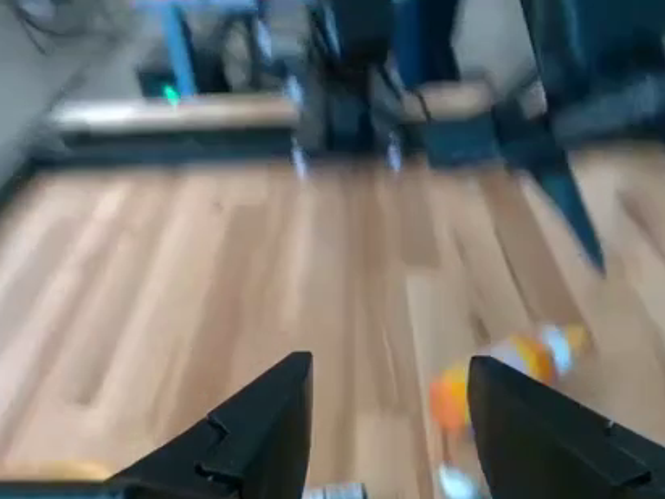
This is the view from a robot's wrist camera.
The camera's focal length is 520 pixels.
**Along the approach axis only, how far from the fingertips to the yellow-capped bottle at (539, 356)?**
21 centimetres

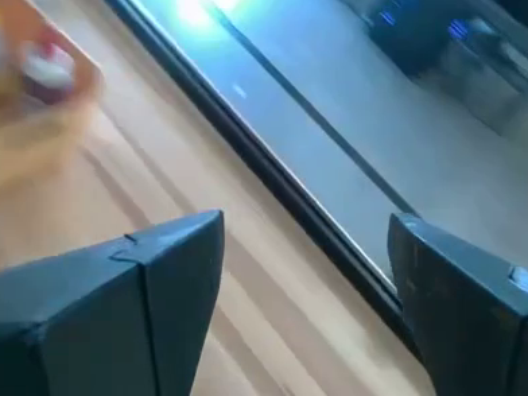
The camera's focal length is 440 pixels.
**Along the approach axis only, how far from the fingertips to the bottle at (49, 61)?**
21 centimetres

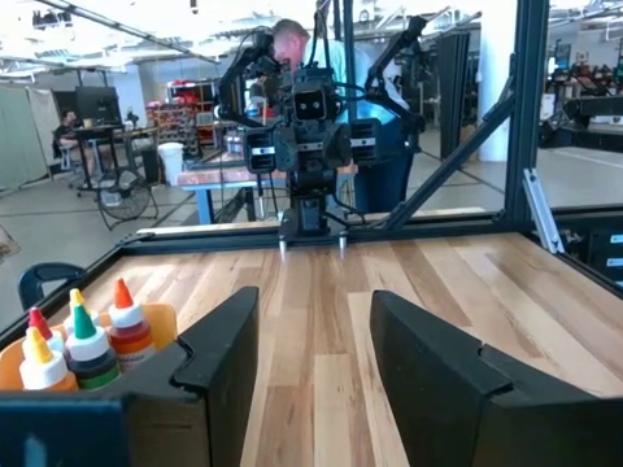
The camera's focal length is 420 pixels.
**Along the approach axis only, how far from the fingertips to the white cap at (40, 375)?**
14 centimetres

